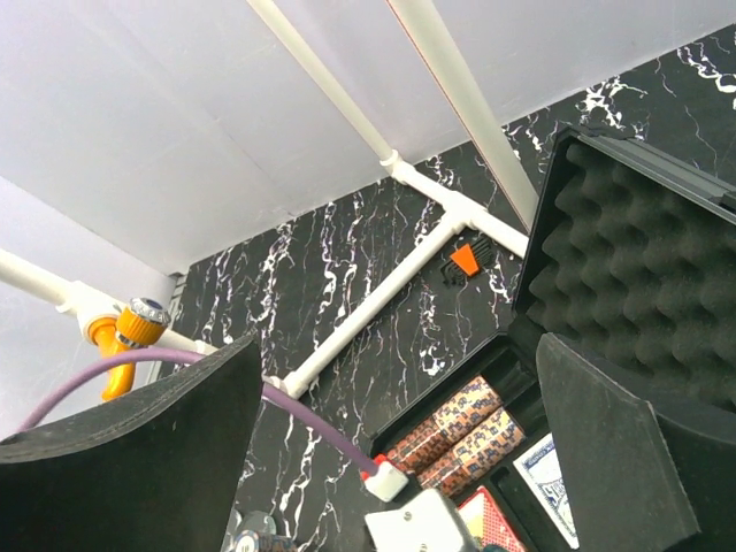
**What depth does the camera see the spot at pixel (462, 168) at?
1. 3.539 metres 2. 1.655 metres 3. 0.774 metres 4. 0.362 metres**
3

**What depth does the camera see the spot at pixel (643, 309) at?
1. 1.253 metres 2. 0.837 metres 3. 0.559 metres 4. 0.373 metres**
4

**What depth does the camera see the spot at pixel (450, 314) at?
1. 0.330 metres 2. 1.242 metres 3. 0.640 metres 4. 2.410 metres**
3

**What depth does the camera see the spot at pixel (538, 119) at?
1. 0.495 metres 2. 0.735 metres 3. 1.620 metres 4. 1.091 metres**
2

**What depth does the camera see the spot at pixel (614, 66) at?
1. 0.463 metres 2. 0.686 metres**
2

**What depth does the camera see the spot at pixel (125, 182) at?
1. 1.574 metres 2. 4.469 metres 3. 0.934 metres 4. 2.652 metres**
3

